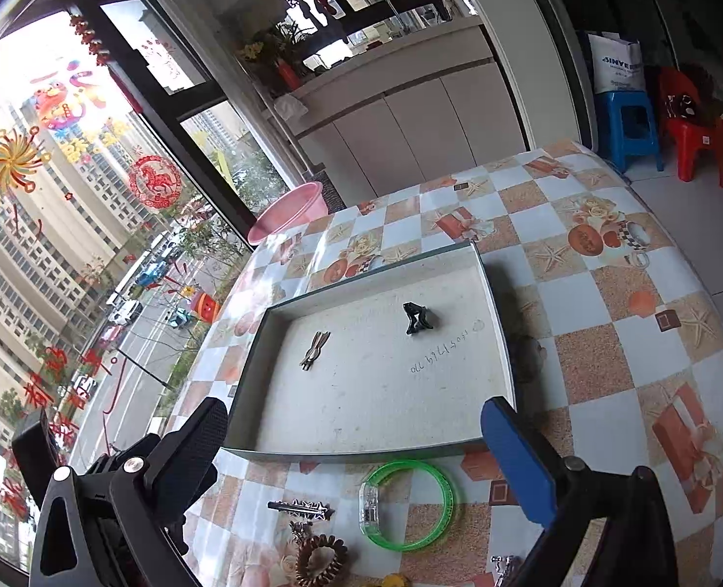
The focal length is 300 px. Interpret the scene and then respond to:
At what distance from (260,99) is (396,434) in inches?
64.73

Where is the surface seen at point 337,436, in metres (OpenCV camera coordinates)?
(-0.022, 0.132, 0.258)

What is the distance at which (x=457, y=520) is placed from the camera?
0.16 m

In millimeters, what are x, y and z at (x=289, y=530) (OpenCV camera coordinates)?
(-65, 214, 205)

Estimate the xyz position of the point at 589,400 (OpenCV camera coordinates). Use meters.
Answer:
(0.175, 0.078, 0.170)

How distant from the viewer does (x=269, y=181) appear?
158.9 centimetres

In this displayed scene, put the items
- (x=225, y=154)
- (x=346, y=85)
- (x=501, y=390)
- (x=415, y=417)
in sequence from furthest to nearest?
(x=225, y=154) > (x=346, y=85) > (x=415, y=417) > (x=501, y=390)

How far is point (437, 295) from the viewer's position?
321mm

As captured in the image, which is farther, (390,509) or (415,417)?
(415,417)

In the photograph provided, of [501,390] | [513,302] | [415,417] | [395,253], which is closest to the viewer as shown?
[501,390]

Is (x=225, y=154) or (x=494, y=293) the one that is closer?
(x=494, y=293)

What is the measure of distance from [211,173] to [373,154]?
31.70 inches

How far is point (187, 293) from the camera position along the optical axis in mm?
1031

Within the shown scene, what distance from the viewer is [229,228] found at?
1.29 metres

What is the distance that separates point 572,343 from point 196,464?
27.0 cm

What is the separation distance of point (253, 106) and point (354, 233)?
4.212 ft

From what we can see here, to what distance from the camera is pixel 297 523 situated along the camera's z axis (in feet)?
0.68

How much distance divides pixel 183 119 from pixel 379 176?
1045 mm

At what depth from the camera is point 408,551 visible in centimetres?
15.8

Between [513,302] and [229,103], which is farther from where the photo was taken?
[229,103]

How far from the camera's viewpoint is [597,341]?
19.5 centimetres

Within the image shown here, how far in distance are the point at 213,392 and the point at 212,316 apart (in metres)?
0.81

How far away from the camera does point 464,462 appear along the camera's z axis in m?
0.19
